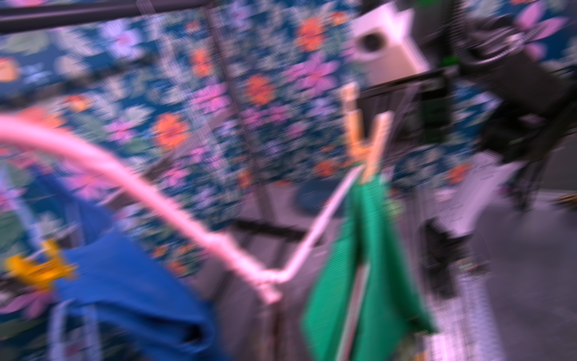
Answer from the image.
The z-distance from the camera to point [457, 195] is 47.2 cm.
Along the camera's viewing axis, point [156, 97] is 61.0 cm out.
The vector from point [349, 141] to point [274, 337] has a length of 16.2 cm.
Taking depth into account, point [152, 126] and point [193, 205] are 29.6 cm apart.
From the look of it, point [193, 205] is 77.2 cm from the camera.
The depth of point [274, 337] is 6.5 cm.
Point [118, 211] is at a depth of 53.5 cm.
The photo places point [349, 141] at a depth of 18.8 cm.
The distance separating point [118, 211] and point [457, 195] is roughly 85.0 cm.
